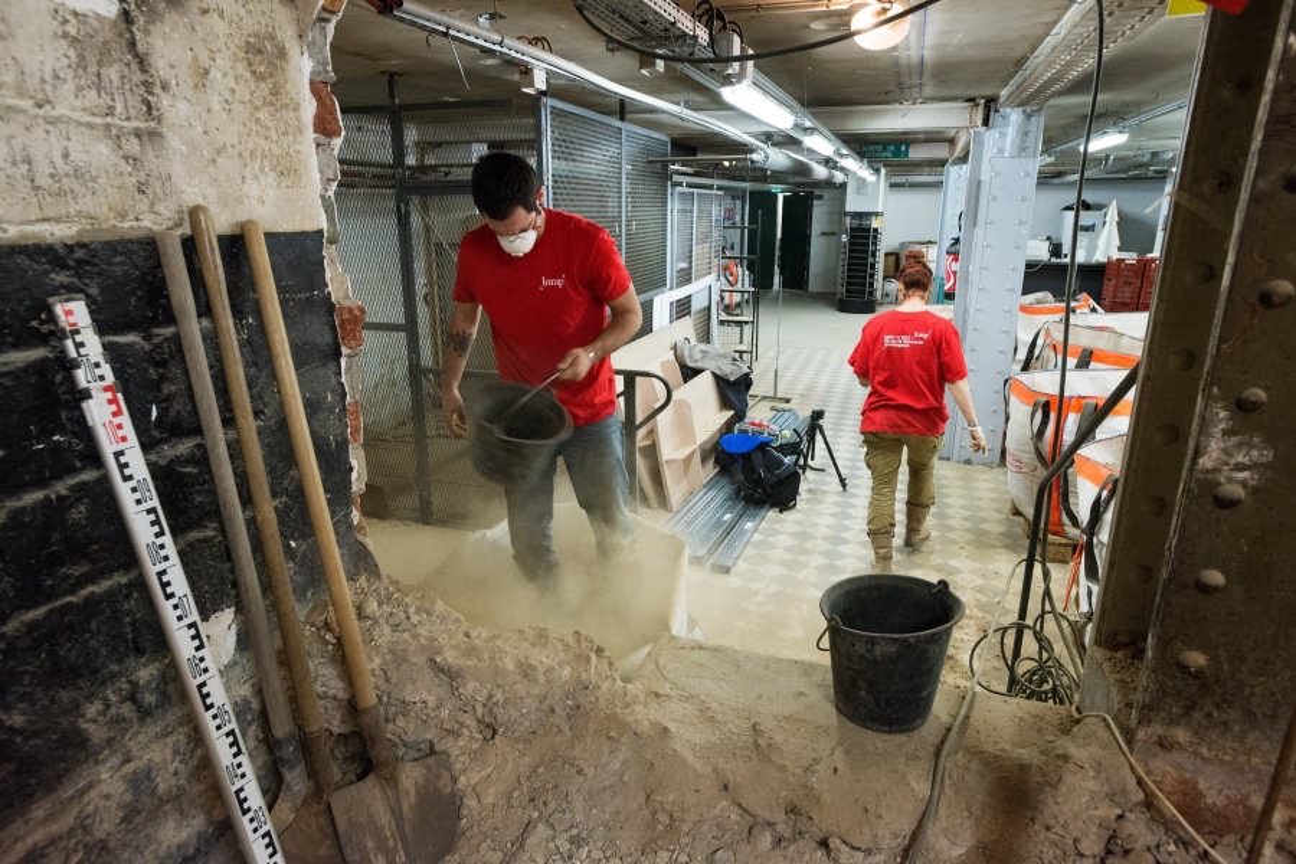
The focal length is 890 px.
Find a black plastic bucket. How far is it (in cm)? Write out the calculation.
Location: (887, 647)
Opposite edges: (877, 730), (896, 576)
Span in pixels = √((896 − 877)² + (730 − 576)²) = 155 px
Real span ≈ 29.7 cm
Distance from the camera = focal length × real span / span in pixels = 890 × 29.7 / 155 = 170.5 cm
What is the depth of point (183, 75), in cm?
145.2
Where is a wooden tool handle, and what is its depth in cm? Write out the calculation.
Location: (262, 496)
Opposite edges: (198, 206), (323, 785)
Span in pixels = √((323 − 198)² + (785 − 206)²) = 592 px
Real span ≈ 102.8 cm
Distance from the camera = focal length × real span / span in pixels = 890 × 102.8 / 592 = 154.5 cm
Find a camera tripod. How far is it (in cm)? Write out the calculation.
Location: (810, 447)
Opposite edges: (811, 412), (841, 490)
Span in pixels = √((841 − 811)² + (490 − 412)²) = 84 px
Real span ≈ 44.5 cm
Distance from the camera = focal length × real span / span in pixels = 890 × 44.5 / 84 = 471.5 cm
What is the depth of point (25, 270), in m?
1.315
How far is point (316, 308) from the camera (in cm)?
169.2
